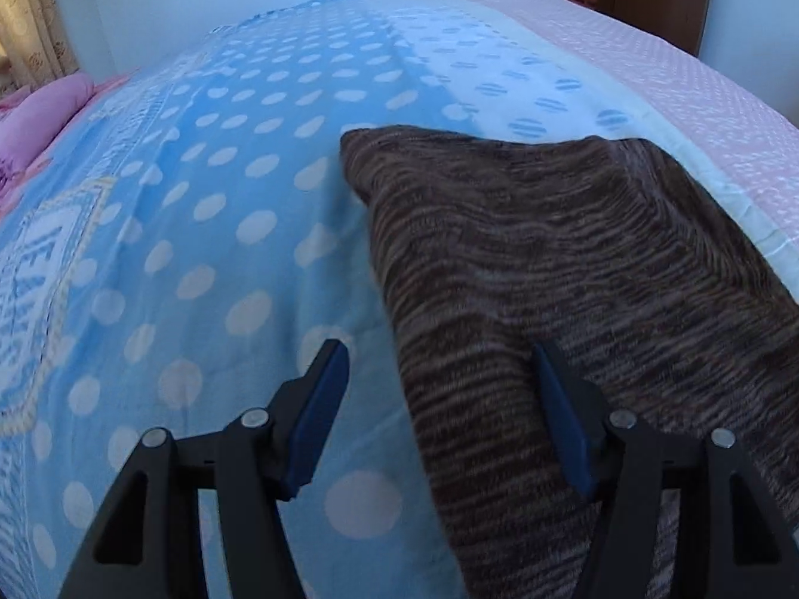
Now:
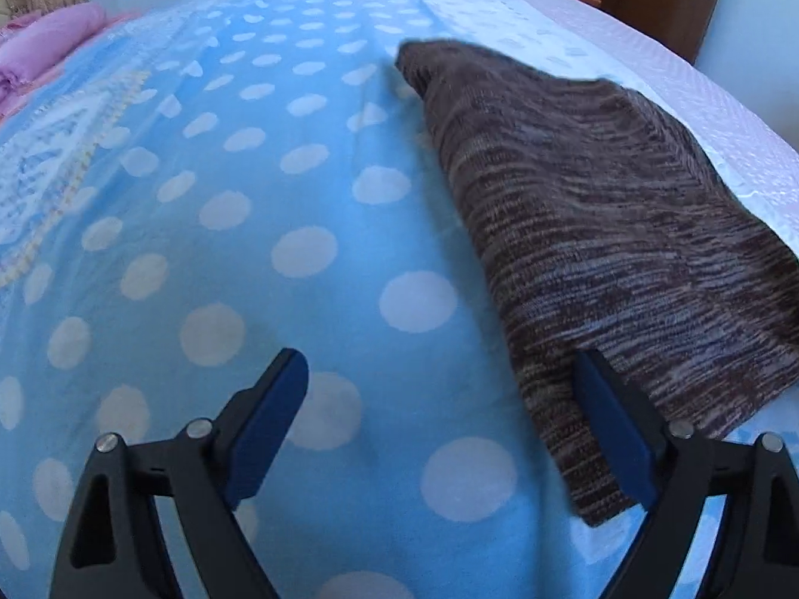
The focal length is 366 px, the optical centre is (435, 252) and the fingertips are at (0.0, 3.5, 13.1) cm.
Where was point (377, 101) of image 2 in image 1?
[326, 220]
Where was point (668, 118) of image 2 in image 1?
[675, 180]
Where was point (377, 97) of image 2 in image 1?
[326, 212]
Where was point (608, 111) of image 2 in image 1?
[598, 197]
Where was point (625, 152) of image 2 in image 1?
[616, 264]
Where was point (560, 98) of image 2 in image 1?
[536, 187]
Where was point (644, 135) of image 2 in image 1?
[642, 227]
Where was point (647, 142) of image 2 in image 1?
[646, 238]
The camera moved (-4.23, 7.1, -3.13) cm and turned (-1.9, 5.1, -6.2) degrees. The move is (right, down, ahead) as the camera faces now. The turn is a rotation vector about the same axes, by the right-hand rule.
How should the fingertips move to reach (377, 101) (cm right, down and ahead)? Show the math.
Match in image 1: (326, 220)
Lens distortion: too large to triangulate
Depth: about 24.6 cm
Right of the camera: about -4.2 cm
Down from the camera: about -10.9 cm
Offset = (right, down, depth) - fingertips = (-4.2, -10.9, 24.6) - (0.0, 3.5, 13.1) = (-4.2, -14.4, 11.5) cm
Is that point where the fingertips would close? no
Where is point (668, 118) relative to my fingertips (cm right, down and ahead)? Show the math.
Match in image 1: (675, 180)
Lens distortion: too large to triangulate
Depth: about 22.7 cm
Right of the camera: about 18.0 cm
Down from the camera: about -10.3 cm
Offset = (right, down, depth) - fingertips = (18.0, -10.3, 22.7) - (0.0, 3.5, 13.1) = (18.0, -13.8, 9.6) cm
Is that point where the fingertips would close? no
